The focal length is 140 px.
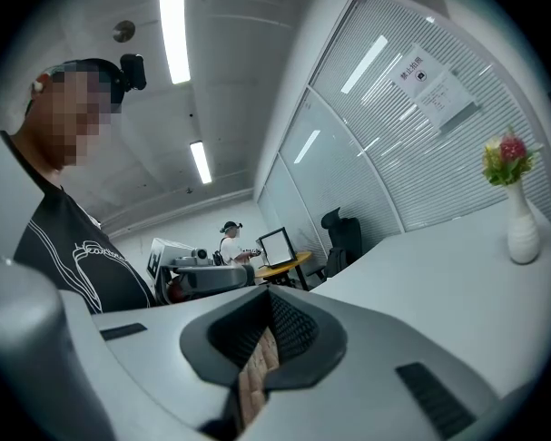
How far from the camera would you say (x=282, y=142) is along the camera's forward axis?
6.624 ft

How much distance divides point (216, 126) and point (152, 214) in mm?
3806

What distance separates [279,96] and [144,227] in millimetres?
5278

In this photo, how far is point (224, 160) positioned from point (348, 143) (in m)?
3.549

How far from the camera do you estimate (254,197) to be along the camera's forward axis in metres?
4.497

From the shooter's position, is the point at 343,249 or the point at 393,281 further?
the point at 343,249

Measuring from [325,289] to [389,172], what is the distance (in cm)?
96.2

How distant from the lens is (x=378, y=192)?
988mm

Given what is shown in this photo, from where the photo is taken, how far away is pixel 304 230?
2302 mm

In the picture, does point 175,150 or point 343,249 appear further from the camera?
point 175,150

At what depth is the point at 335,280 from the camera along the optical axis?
0.738 metres

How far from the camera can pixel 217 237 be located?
4.028 metres

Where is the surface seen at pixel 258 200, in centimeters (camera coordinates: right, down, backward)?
(-55.4, -62.9, -434.6)

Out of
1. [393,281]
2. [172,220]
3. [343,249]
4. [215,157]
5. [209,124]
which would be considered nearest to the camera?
[393,281]

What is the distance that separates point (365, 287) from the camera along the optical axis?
1.704 ft

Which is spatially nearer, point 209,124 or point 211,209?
point 209,124

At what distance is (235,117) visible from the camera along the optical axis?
2.573m

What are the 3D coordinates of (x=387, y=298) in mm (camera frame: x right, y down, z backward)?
(398, 275, -372)

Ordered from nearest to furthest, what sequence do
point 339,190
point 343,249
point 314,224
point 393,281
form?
point 393,281 < point 343,249 < point 339,190 < point 314,224

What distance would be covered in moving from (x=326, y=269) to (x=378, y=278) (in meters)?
0.912

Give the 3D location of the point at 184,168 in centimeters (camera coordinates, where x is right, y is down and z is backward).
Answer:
(-257.8, -149.2, -333.3)

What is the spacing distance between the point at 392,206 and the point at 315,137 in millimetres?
1093

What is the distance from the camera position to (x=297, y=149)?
5.861 ft
